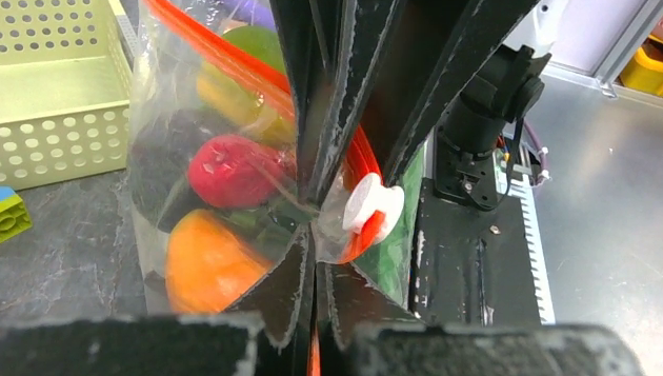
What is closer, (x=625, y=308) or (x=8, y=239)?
(x=8, y=239)

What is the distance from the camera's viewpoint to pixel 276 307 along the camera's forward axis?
0.272 ft

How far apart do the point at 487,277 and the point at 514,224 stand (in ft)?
0.274

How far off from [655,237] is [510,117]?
223 mm

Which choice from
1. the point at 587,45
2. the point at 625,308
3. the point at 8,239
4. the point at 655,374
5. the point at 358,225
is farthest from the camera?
the point at 587,45

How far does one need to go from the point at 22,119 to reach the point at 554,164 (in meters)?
0.560

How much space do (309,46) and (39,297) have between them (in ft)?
1.002

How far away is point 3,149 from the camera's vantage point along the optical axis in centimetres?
34.1

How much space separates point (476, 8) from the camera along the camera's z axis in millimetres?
103

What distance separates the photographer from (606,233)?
50.1 cm

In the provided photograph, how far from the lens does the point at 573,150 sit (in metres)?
0.601

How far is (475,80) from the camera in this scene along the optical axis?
460 mm

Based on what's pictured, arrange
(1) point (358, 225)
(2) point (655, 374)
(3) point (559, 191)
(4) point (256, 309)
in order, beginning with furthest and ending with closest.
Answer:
(3) point (559, 191), (2) point (655, 374), (1) point (358, 225), (4) point (256, 309)

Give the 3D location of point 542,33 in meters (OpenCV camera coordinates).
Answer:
(0.190, -0.140, 0.408)

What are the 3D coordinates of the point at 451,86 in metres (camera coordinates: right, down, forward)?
(0.030, -0.026, 0.115)

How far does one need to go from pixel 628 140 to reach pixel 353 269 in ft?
2.266

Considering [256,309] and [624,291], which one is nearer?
[256,309]

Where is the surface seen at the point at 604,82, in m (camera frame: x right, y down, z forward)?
(0.452, -0.175, 0.753)

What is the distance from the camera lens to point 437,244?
43.9 cm

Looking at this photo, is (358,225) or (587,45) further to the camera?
(587,45)

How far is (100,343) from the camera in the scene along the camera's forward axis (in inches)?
1.27

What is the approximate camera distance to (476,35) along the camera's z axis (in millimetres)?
107

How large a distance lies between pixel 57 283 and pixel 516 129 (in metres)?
0.495
